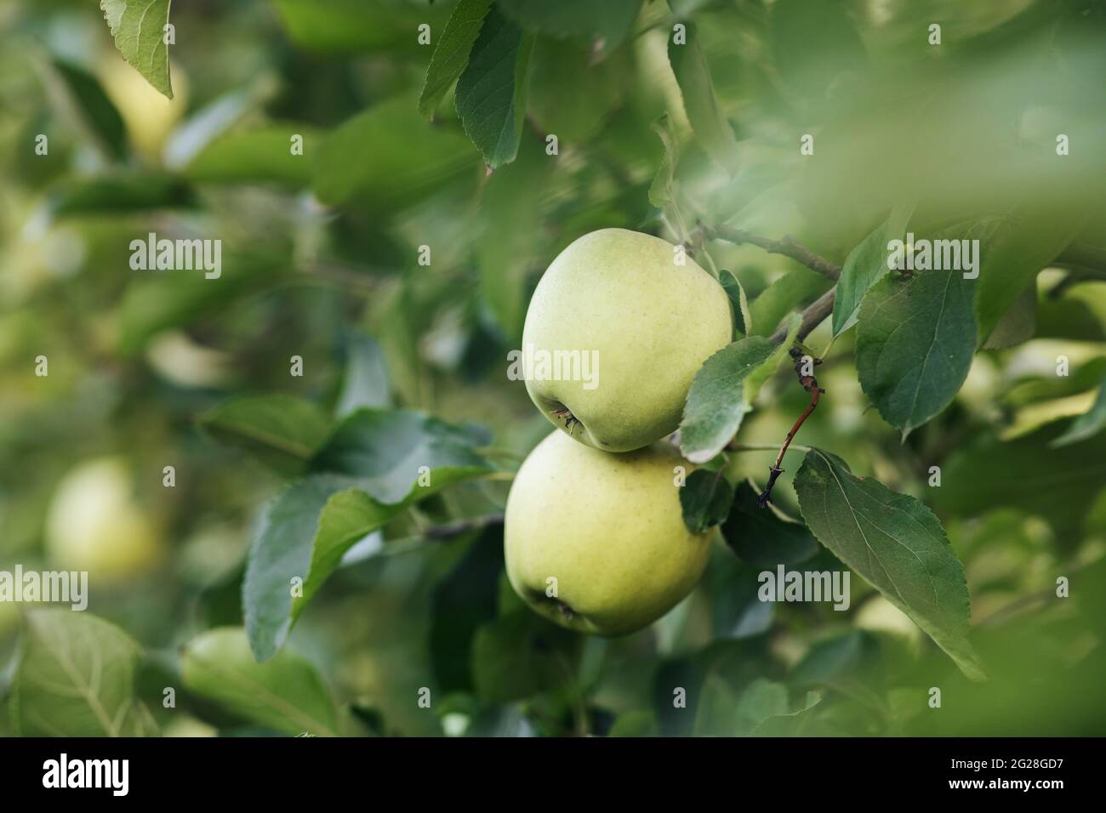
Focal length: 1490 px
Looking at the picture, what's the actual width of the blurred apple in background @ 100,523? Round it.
To grasp the blurred apple in background @ 100,523, the gripper must open about 7 centimetres.

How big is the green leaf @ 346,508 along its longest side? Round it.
Lengthwise, the green leaf @ 346,508 comes in at around 9 centimetres.

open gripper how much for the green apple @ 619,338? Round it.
The green apple @ 619,338 is roughly 6 centimetres across.

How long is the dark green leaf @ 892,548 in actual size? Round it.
Physically, the dark green leaf @ 892,548 is about 8 centimetres in length.

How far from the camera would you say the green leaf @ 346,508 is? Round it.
The green leaf @ 346,508 has a depth from the camera of 49 centimetres.

